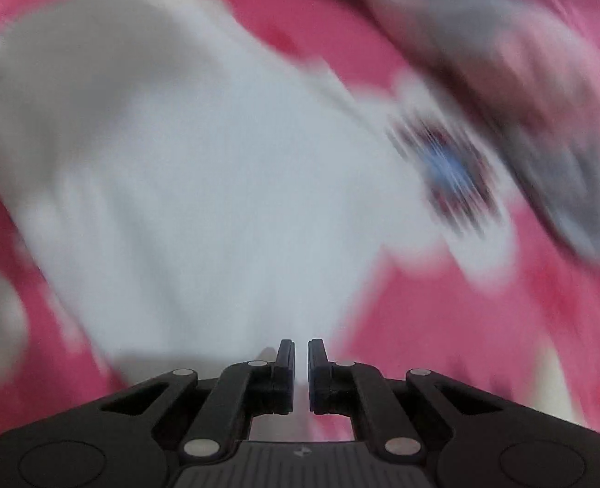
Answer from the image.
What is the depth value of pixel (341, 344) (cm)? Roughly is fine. 23
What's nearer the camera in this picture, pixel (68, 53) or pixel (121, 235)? pixel (121, 235)
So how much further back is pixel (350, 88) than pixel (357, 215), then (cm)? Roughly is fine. 5
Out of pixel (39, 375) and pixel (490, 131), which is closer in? pixel (39, 375)
